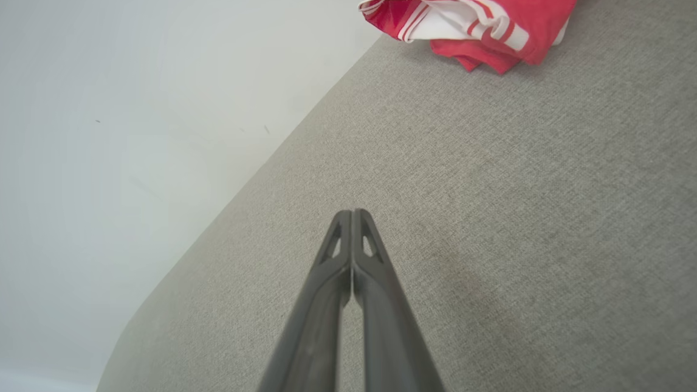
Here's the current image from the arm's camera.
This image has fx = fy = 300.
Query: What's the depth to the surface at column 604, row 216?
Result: 0.119 m
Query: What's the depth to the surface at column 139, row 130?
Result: 0.598 m
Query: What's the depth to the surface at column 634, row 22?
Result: 0.151 m
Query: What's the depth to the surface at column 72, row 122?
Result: 0.572 m
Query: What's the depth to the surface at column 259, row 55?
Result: 0.567 m
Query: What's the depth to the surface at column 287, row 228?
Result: 0.279 m
